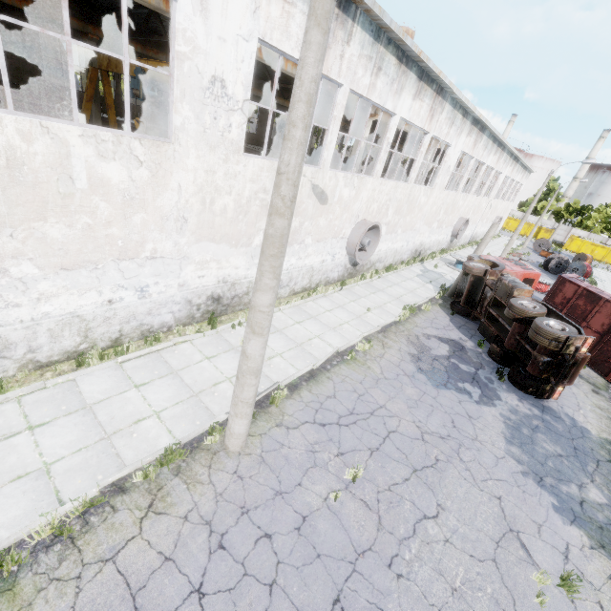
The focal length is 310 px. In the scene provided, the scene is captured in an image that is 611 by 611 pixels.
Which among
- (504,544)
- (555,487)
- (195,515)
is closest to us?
(195,515)

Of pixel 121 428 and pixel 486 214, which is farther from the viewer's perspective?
pixel 486 214

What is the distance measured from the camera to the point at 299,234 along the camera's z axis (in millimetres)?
12102

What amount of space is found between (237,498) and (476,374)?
9.95 meters

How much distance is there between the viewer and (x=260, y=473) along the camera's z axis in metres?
6.41

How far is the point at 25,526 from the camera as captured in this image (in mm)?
4730

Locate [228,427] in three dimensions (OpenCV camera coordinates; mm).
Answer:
(-1627, 2577, 6469)

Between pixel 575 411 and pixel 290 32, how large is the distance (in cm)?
1537

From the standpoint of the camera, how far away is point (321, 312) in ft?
43.0

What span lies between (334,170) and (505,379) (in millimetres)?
10620

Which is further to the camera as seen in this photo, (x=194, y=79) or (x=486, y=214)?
(x=486, y=214)

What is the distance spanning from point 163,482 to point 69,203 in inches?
230

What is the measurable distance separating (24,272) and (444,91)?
1832 cm

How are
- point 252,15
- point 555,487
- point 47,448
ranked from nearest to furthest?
point 47,448 → point 252,15 → point 555,487

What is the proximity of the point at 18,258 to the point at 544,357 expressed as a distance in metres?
15.3

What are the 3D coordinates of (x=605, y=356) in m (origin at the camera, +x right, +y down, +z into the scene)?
(13.93, 2.37, 14.17)

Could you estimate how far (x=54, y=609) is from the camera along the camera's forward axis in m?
4.12

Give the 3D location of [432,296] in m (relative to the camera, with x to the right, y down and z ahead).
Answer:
(7.49, -0.53, 17.95)

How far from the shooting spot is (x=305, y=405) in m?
8.34

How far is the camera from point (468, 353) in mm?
13086

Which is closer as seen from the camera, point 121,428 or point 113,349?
point 121,428

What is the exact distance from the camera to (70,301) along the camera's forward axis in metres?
7.08

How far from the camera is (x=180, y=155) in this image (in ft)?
24.1
